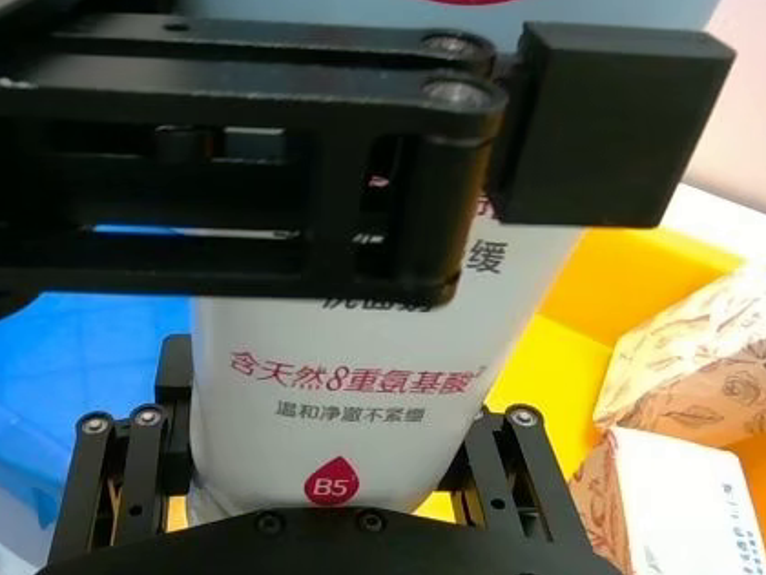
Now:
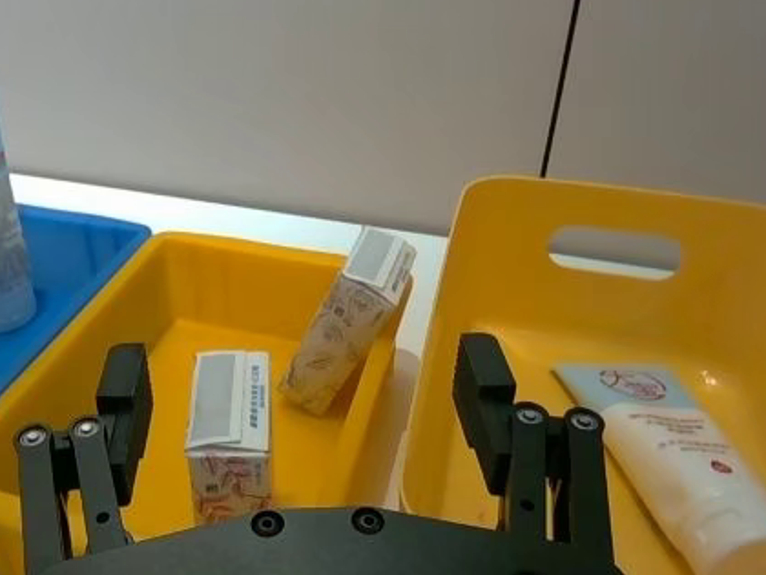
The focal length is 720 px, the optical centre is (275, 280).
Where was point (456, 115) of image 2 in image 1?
out of view
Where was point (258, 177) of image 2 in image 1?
hidden
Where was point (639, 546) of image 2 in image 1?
out of view
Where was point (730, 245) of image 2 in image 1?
out of view
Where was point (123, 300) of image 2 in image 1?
hidden
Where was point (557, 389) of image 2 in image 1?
out of view
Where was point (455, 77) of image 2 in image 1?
out of view
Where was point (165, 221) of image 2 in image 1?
hidden
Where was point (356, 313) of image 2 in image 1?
out of view
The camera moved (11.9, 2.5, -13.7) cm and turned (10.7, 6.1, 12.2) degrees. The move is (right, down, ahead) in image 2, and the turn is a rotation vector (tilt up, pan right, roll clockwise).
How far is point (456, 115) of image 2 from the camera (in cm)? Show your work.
Same point in image 1: out of view, so can't triangulate
Depth by eye ≈ 52.9 cm
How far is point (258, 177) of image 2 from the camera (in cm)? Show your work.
Same point in image 1: hidden, so can't triangulate
Depth by eye ≈ 62.1 cm
